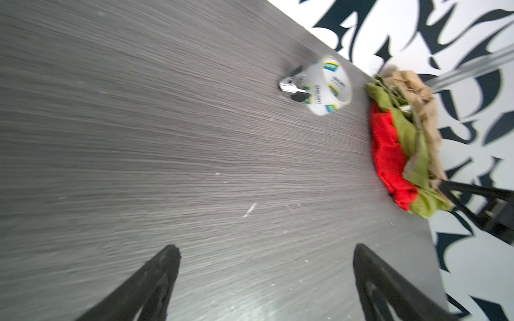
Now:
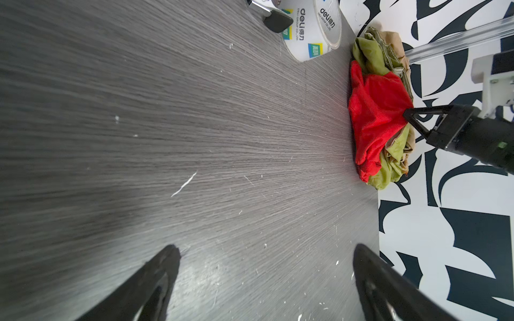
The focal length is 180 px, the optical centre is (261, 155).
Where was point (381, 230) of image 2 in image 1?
[444, 268]
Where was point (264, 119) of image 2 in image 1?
[297, 163]
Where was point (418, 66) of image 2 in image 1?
[448, 91]
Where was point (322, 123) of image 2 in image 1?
[347, 159]
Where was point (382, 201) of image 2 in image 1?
[439, 234]
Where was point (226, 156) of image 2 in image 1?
[273, 191]
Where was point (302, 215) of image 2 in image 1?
[337, 239]
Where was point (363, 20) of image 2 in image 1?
[378, 65]
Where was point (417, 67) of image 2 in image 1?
[447, 93]
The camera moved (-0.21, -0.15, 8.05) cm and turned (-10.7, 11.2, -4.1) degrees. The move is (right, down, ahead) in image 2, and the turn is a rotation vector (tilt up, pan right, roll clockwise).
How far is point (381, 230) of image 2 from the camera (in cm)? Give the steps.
Match in image 1: (444, 268)
Lens distortion: small, but non-square pixels can throw off triangulation
Depth: about 70.1 cm
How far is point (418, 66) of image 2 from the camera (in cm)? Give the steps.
Match in image 1: (448, 91)
Lens distortion: small, but non-square pixels can throw off triangulation
Depth: about 64.3 cm
